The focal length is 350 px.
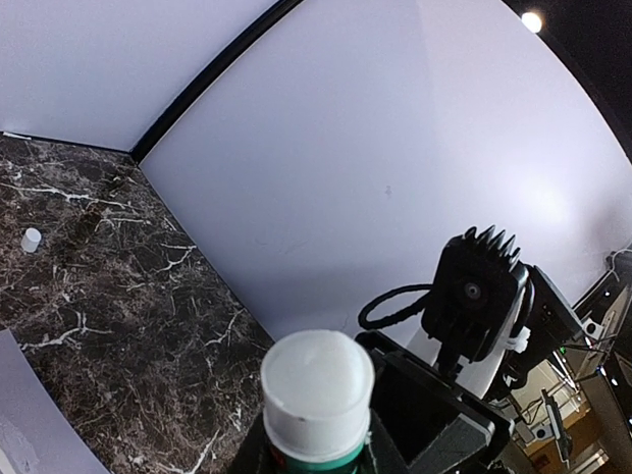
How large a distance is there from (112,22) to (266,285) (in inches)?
25.20

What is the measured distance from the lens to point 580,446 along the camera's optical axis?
3.510m

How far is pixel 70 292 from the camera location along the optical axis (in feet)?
1.220

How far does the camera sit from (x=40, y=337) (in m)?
0.290

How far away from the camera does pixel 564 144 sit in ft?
2.113

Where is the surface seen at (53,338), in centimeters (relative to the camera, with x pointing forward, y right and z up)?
(30.5, -29.5, -11.5)

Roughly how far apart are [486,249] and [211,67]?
832 millimetres

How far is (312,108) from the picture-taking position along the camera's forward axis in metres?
0.752

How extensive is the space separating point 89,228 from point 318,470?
21.97 inches

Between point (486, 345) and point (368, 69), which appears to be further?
point (368, 69)

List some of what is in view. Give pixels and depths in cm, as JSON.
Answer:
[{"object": "small white cap", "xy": [31, 240], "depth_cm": 33.9}]

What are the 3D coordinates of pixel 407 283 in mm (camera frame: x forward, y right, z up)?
(740, 198, -101)

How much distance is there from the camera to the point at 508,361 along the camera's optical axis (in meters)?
0.203

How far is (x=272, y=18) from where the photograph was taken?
735 millimetres

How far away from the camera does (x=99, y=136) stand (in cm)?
66.6

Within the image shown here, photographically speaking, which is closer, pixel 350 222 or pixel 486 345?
pixel 486 345

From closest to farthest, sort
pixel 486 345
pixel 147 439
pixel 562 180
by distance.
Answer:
pixel 147 439 < pixel 486 345 < pixel 562 180

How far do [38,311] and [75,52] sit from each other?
1.429 feet
